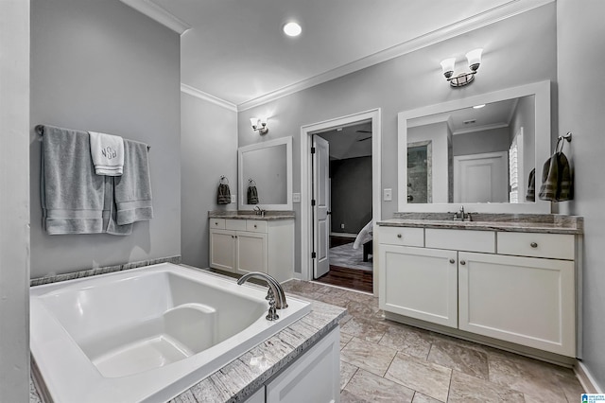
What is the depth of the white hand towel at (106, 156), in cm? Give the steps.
Endpoints: (105, 133), (105, 176)
Real span: about 27.7 cm
Apparent span = 176 - 133 = 43 px
Focal length: about 260 px
Depth = focal length * real span / apparent span = 260 * 27.7 / 43 = 167.5 cm
